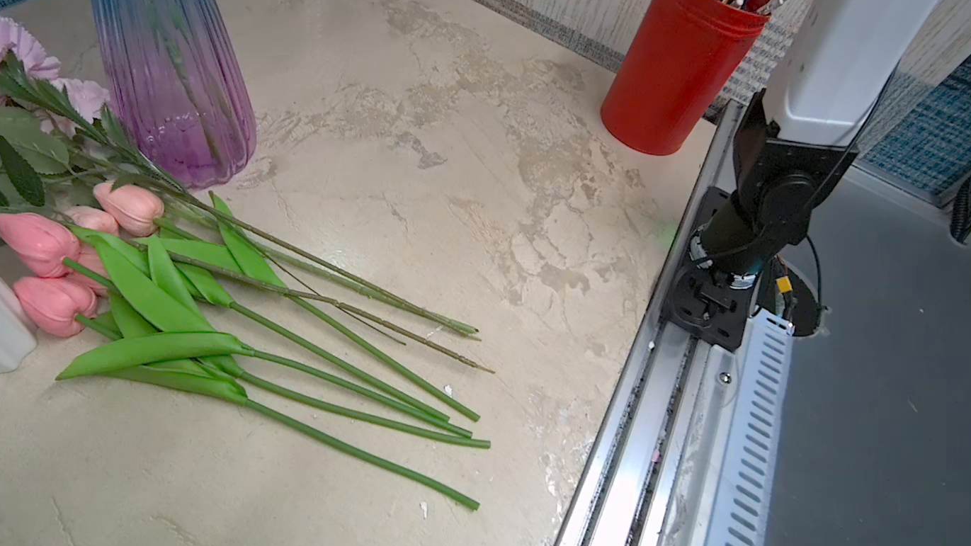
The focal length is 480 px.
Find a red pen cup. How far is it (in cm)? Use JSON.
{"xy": [694, 37], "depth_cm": 46.2}
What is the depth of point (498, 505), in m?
0.319
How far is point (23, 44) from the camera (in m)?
0.358
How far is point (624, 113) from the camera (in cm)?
54.8
